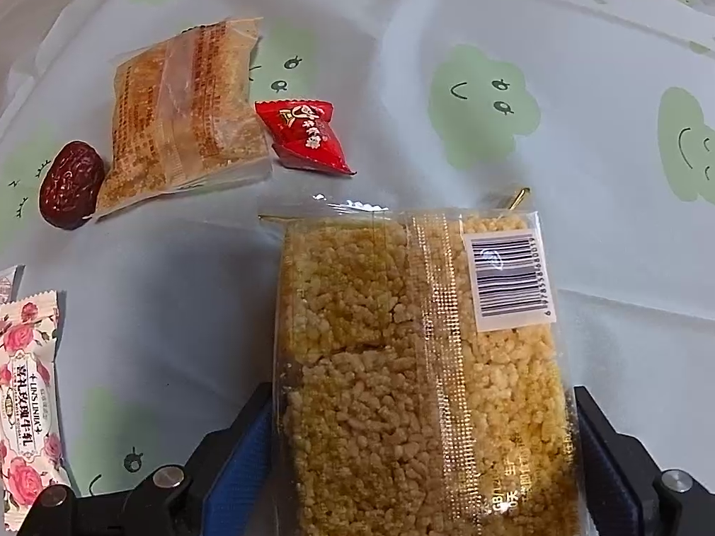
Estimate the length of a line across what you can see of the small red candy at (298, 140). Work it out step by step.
Actual size ≈ 2.1 cm
Endpoints: (273, 149), (332, 129)
Size in pixels = √((332 − 273)² + (149 − 129)²) = 62 px
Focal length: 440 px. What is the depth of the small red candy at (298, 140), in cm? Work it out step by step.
Distance = focal length × actual size ÷ size in pixels = 440 × 2.1 ÷ 62 = 14.9 cm
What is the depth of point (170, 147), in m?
0.128
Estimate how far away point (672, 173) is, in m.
0.151
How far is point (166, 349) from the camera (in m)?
0.116
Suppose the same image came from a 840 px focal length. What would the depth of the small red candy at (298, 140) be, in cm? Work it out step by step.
Distance = focal length × actual size ÷ size in pixels = 840 × 2.1 ÷ 62 = 28.5 cm
